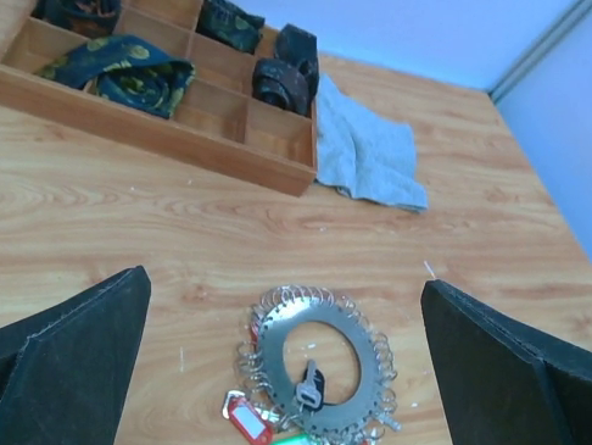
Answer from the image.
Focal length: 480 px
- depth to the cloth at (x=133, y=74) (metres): 0.507
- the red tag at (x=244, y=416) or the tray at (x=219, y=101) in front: red tag
